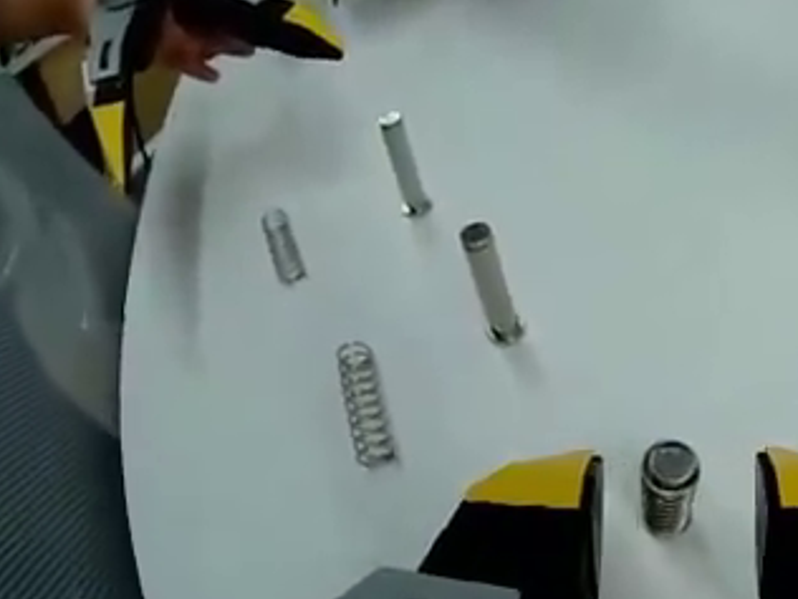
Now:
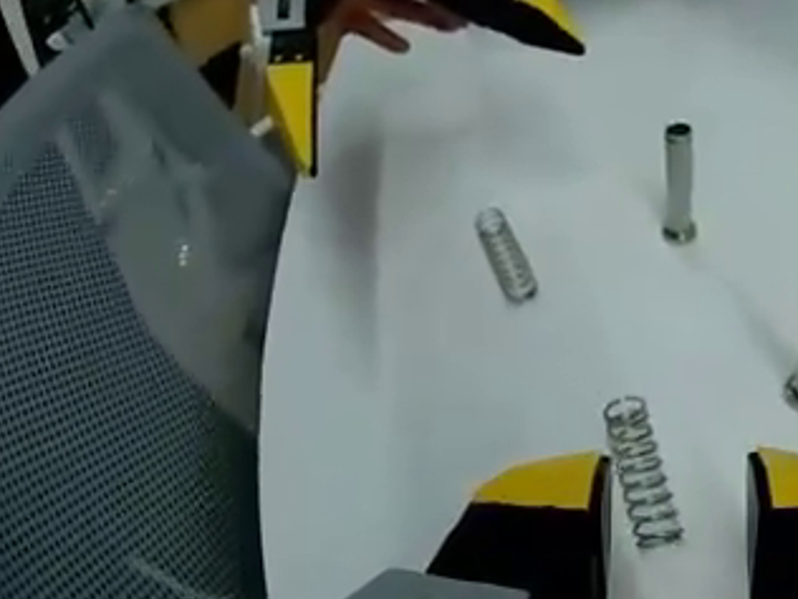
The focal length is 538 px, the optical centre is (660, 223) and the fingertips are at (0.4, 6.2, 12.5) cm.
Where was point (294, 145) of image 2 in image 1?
[113, 171]
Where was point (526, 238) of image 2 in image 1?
[299, 230]
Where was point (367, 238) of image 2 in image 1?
[192, 255]
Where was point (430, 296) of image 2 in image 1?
[232, 292]
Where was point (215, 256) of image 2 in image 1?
[99, 311]
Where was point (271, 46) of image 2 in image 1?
[96, 93]
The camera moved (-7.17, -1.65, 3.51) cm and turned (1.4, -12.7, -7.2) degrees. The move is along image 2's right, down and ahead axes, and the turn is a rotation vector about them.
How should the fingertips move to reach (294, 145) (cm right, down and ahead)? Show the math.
Match in image 1: (113, 171)
Lens distortion: too large to triangulate
Depth ~ 16.6 cm
Right of the camera ~ -13.7 cm
Down from the camera ~ -2.9 cm
Offset = (right, down, depth) - fingertips = (-13.7, -2.9, 16.6) - (0.4, 6.2, 12.5) = (-14.1, -9.1, 4.1) cm
Between the fingers? no
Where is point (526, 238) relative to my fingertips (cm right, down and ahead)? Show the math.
Match in image 1: (299, 230)
Lens distortion: too large to triangulate
Depth ~ 25.3 cm
Right of the camera ~ -6.5 cm
Down from the camera ~ 0.7 cm
Offset = (right, down, depth) - fingertips = (-6.5, 0.7, 25.3) - (0.4, 6.2, 12.5) = (-6.9, -5.5, 12.8) cm
Between the fingers? no
